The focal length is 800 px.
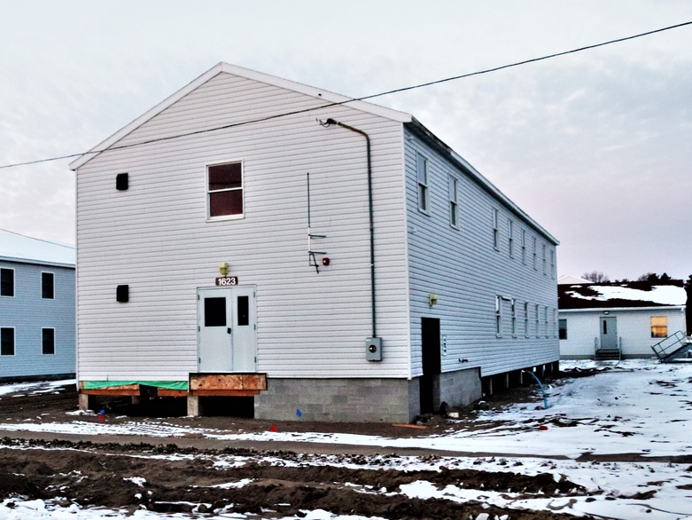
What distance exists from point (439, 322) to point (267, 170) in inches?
212

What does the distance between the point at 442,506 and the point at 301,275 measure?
9779 millimetres

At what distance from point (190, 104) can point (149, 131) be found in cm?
130

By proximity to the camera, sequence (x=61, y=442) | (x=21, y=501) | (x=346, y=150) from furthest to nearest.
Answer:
(x=346, y=150) → (x=61, y=442) → (x=21, y=501)

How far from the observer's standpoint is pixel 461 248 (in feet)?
70.5

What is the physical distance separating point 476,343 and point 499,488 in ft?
43.7

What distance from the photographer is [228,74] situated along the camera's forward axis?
1880cm

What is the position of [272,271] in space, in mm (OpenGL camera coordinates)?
(-1656, -269, -17963)

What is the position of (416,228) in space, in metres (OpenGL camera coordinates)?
(1.56, 0.69, -17.63)

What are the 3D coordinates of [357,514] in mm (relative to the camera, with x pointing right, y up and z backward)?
(119, -2624, -8251)

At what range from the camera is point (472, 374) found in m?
21.8

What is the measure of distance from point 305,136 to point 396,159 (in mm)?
2263

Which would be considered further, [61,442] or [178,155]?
[178,155]

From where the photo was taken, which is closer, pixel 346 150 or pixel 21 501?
pixel 21 501

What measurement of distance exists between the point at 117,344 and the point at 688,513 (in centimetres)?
1469

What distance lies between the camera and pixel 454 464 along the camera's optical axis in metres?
10.9

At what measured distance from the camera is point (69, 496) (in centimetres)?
937

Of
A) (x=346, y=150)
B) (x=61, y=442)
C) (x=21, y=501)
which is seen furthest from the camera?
(x=346, y=150)

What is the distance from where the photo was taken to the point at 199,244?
1877cm

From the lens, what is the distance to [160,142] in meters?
19.4

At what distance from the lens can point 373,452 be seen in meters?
12.5

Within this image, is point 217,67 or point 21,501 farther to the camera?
point 217,67

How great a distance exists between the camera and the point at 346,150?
1746cm
